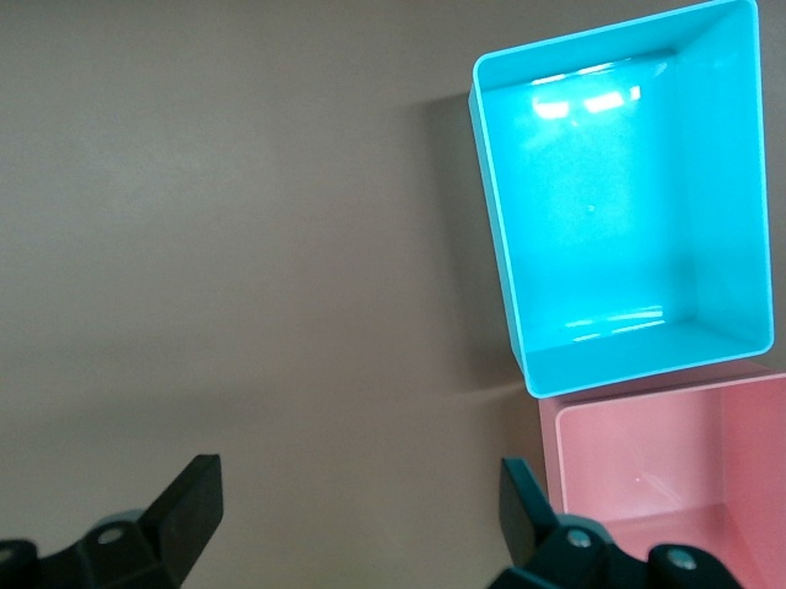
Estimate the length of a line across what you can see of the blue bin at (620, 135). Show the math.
True size ≈ 31.6 cm
Edges: (607, 27), (668, 370)
Size in pixels = √((668 - 607)² + (370 - 27)²) = 348 px
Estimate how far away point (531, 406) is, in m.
0.569
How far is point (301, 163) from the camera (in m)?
0.512
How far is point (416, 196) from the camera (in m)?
0.519
